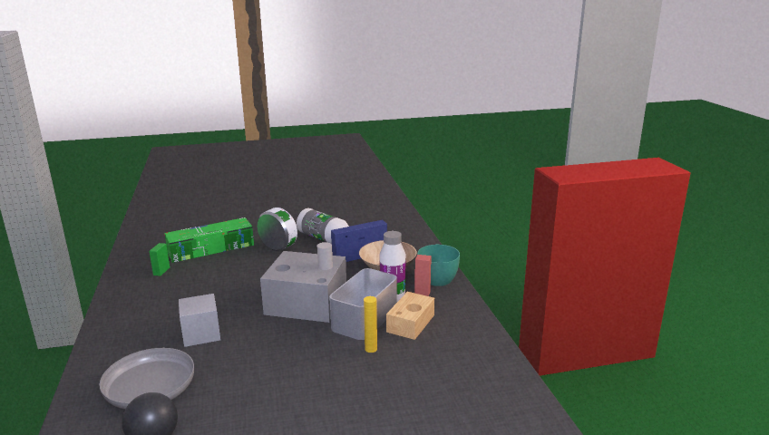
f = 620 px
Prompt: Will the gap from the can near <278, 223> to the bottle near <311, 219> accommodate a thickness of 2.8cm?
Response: Yes.

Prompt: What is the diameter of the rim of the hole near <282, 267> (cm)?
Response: 2.6

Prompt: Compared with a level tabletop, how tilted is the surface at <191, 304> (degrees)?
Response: 0

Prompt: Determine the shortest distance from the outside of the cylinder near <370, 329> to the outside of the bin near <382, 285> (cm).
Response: 1.8

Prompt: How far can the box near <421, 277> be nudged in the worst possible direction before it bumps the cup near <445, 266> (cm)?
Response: 1.0

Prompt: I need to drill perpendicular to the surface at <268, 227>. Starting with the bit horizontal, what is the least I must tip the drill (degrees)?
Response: 0

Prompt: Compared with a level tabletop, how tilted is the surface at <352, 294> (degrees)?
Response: 90

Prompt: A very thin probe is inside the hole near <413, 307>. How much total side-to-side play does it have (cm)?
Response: 2.5

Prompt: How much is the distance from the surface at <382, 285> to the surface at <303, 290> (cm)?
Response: 14.0

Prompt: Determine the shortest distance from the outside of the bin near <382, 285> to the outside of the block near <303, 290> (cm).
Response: 1.1

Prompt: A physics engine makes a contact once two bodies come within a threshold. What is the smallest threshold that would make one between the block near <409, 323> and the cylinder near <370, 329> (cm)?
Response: 4.2

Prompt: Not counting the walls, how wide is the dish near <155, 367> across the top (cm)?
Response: 12.1

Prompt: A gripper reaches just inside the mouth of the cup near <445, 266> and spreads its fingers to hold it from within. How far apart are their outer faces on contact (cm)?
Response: 7.4

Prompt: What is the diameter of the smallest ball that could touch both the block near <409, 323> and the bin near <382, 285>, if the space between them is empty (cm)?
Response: 1.4

